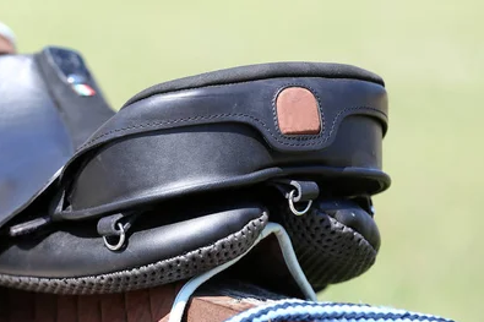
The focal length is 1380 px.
- the leather tag on saddle located at (x=298, y=112) z-depth (centimetres): 116.6
- camera depth of the saddle seat located at (x=208, y=184) (centimetres): 116.9
- closer one (the surface at (x=1, y=152), the surface at (x=266, y=254)): surface at (x=266, y=254)
- the surface at (x=222, y=78) depth (centimetres): 117.3
- true distance the leather tag on saddle located at (x=298, y=112) to the saddle seat located at (x=208, y=184) (centimetres): 9.7
- the surface at (x=332, y=112) distance from viewpoint (centimetres): 117.9
